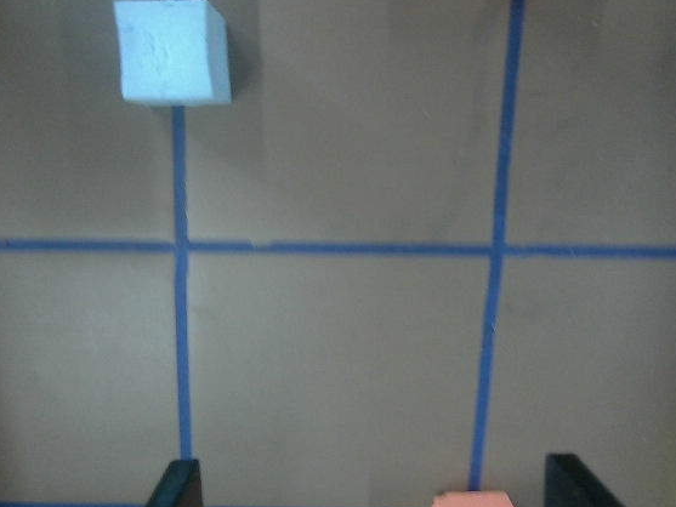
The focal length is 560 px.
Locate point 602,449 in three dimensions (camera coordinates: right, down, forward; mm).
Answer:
(220, 163, 469)

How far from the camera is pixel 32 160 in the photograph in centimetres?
42.4

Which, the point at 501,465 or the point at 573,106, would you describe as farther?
the point at 501,465

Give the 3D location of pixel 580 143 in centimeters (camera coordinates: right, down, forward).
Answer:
(17.8, -8.1, 42.0)

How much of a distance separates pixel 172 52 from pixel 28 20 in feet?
0.45

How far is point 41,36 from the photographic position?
0.41 m

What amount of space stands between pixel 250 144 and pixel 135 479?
11.81 inches

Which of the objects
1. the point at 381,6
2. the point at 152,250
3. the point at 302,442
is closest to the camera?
the point at 381,6

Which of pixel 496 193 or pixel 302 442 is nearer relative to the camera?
pixel 496 193

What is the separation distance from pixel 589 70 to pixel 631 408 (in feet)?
0.88

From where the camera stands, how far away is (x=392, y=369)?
455mm

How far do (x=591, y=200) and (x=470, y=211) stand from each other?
91mm

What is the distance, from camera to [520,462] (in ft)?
1.55

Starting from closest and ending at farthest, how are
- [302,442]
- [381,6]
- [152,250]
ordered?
1. [381,6]
2. [152,250]
3. [302,442]

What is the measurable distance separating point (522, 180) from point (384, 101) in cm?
11.9

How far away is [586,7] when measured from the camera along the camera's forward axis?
0.40 metres

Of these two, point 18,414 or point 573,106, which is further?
point 18,414

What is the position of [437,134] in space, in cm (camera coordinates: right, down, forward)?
(7.3, -8.8, 41.9)

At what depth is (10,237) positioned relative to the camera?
43.5 cm

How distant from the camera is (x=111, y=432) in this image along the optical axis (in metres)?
0.47

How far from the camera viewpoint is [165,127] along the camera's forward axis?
16.51 inches

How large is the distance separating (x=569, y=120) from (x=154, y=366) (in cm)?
37.2

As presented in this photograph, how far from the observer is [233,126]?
0.42 meters
